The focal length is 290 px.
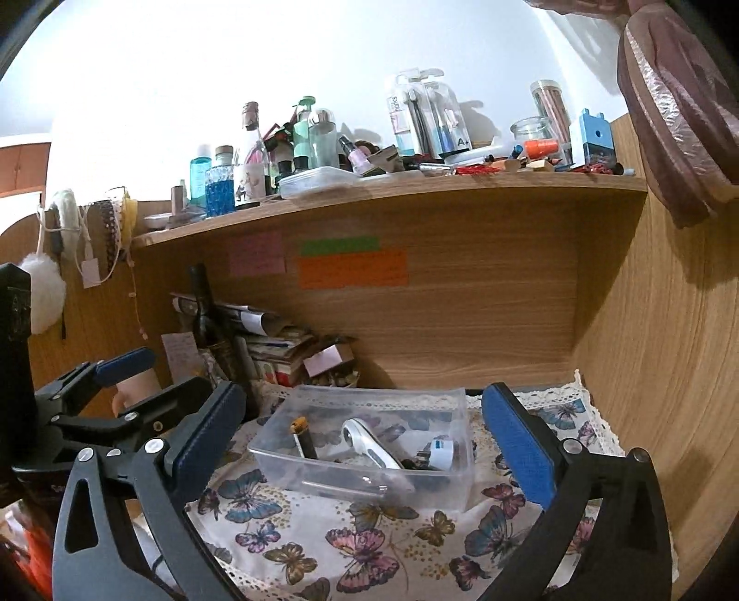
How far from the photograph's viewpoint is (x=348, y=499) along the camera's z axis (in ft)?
0.915

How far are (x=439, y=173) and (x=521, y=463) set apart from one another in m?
0.246

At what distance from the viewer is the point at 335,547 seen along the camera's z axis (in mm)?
218

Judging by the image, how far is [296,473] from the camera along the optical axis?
28.1 cm

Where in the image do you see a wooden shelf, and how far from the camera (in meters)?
[393,192], 0.253 meters

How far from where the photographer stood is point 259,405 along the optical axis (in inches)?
19.35

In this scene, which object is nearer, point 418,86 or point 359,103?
point 418,86

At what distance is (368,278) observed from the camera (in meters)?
0.507

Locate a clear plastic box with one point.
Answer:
[295,462]

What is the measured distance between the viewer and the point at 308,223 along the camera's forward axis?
0.508 m

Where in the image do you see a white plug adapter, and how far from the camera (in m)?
[439,455], 0.305 m

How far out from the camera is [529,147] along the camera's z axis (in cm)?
22.9

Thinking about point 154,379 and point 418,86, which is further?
point 154,379

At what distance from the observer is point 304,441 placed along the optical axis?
13.05 inches

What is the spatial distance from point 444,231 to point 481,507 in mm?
405

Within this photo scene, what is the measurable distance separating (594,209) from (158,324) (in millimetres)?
776

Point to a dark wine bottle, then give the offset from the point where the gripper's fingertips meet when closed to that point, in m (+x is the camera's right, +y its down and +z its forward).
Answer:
(205, 315), offset (-0.254, -0.023, 0.284)

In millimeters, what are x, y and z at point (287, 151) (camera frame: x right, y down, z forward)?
(-128, -268, 429)

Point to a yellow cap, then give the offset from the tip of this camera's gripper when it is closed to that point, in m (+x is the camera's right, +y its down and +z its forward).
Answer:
(299, 424), offset (-0.077, 0.107, 0.195)

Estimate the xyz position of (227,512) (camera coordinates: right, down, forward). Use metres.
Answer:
(-0.167, 0.254, 0.257)

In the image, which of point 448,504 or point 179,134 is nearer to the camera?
point 448,504

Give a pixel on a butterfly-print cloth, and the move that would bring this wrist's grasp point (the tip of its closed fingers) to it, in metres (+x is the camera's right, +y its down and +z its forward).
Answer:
[323, 545], offset (-0.042, 0.214, 0.092)

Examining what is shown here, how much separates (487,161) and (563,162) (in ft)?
0.341
